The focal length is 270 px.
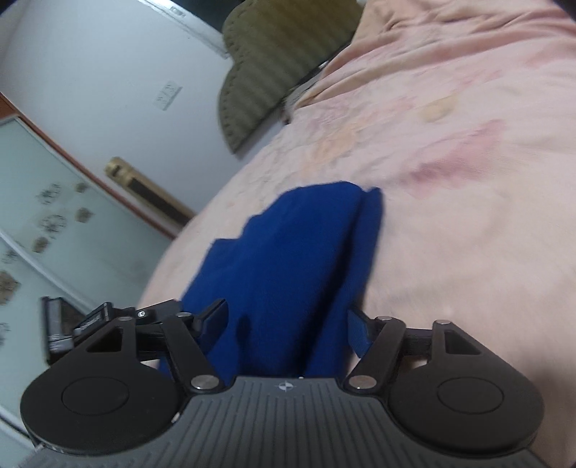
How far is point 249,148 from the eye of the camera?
146.6 centimetres

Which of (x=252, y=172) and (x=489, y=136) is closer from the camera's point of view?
(x=489, y=136)

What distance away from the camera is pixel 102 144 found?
1363mm

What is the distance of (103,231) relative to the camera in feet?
4.38

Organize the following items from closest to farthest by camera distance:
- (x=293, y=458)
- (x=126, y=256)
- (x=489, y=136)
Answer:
(x=293, y=458) → (x=489, y=136) → (x=126, y=256)

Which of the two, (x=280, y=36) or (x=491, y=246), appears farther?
(x=280, y=36)

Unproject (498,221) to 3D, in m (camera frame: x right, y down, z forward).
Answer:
(0.102, -0.009, 0.098)

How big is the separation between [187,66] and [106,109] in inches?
23.27

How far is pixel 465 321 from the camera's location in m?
0.09

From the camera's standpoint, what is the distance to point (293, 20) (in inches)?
40.31

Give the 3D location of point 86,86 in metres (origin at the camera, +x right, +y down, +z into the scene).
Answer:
(-1.263, -0.984, 1.125)

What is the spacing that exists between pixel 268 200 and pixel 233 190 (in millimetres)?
269

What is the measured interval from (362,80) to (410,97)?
0.16 meters

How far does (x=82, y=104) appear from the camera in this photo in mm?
1186

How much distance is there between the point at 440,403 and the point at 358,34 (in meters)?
0.71

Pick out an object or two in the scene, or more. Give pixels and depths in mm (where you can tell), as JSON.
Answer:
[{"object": "olive padded headboard", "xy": [266, 71], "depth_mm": 1189}, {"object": "glass door", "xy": [43, 223]}]

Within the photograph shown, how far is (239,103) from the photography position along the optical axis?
4.221 ft

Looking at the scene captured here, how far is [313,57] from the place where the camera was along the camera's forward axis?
114.9 cm
